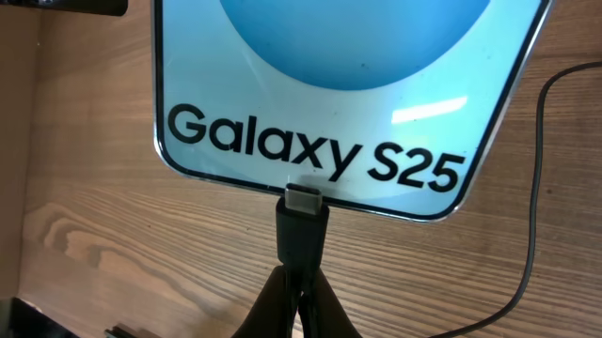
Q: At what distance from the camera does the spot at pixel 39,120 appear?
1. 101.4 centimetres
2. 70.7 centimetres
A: 2
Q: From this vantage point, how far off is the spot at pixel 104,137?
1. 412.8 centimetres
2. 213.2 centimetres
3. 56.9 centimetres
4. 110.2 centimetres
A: 3
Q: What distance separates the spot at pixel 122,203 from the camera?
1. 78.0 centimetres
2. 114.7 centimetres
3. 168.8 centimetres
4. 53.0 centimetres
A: 4
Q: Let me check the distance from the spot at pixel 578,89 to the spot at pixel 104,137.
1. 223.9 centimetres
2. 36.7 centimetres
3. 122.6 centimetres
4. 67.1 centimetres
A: 4
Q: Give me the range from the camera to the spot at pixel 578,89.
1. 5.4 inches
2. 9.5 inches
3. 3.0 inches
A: 2
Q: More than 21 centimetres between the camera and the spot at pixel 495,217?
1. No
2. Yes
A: 2
